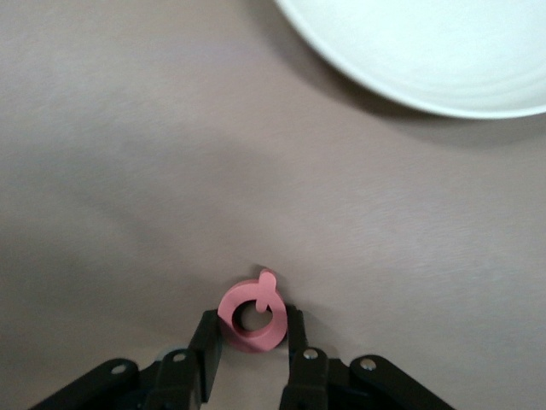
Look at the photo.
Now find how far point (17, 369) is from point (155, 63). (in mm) The 3D distance between point (155, 63) and point (17, 369) comes to 163 mm.
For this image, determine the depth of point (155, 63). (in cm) From the viewpoint of this photo, point (155, 63) is 15.9 cm away.
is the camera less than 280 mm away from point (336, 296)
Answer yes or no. yes
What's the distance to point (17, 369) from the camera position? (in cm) Point (17, 369) has a depth from the camera of 16.0 cm.
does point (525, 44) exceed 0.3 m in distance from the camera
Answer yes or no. no
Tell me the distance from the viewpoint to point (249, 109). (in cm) The camera sees point (249, 109) at a depth of 15.9 cm.
